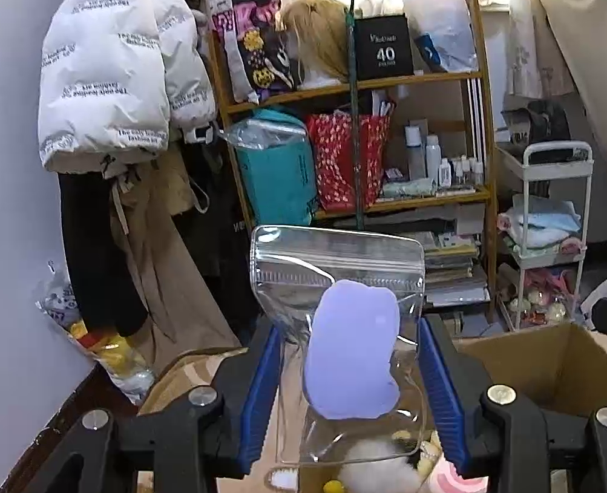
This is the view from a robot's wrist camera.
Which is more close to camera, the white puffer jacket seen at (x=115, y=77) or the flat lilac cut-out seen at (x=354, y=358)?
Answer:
The flat lilac cut-out, I think.
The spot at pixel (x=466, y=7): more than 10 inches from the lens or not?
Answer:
yes
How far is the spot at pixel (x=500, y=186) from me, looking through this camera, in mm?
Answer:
About 943 millimeters.
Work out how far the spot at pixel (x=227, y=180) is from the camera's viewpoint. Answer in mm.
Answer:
1134 millimeters or so.
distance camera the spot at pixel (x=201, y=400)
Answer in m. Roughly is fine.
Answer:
About 0.08 meters from the camera.
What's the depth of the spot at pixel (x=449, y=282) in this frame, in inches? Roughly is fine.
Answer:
I'd say 41 inches.
